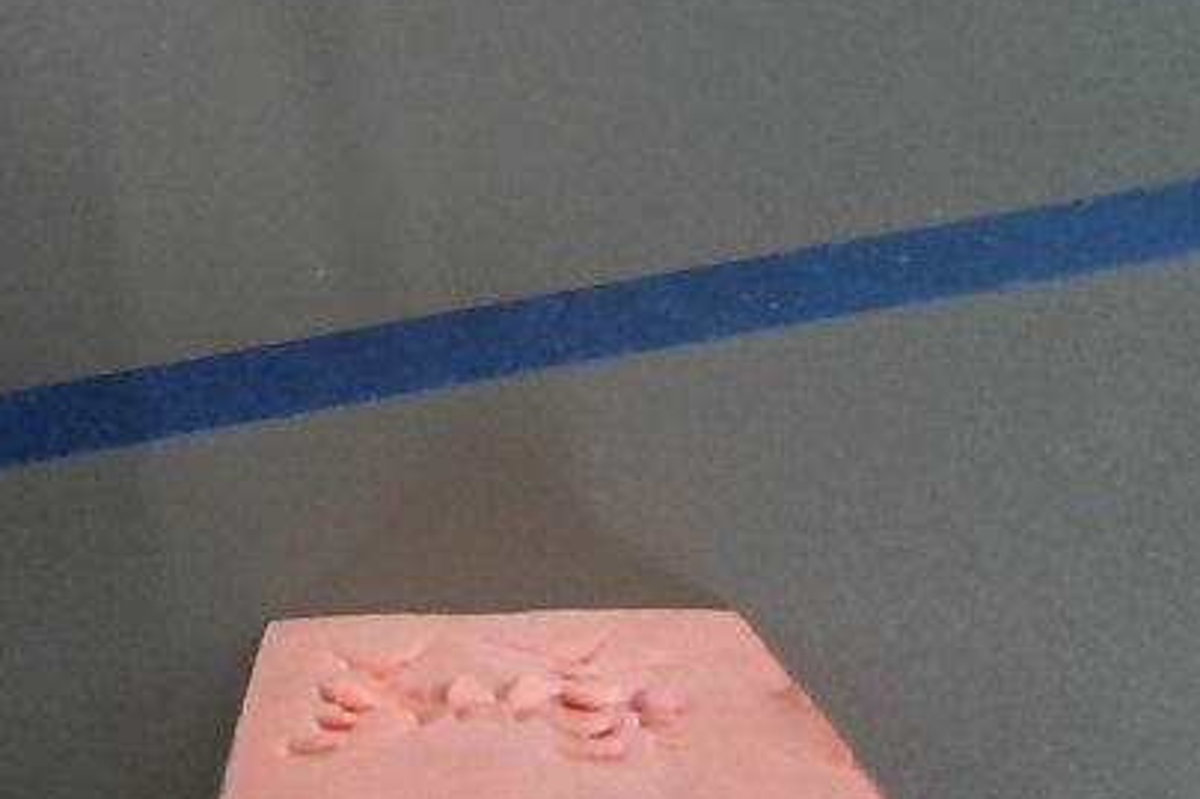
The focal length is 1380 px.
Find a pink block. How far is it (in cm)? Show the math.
Position in the image: (527, 758)
Endpoints: (230, 760), (850, 760)
Apparent size = 850 − 230 = 620 px
Real size ≈ 6.0 cm
Distance from the camera = focal length × real size / apparent size = 1380 × 6.0 / 620 = 13.4 cm
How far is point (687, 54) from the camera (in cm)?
18.0
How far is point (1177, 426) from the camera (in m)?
0.182
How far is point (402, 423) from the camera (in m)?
0.181
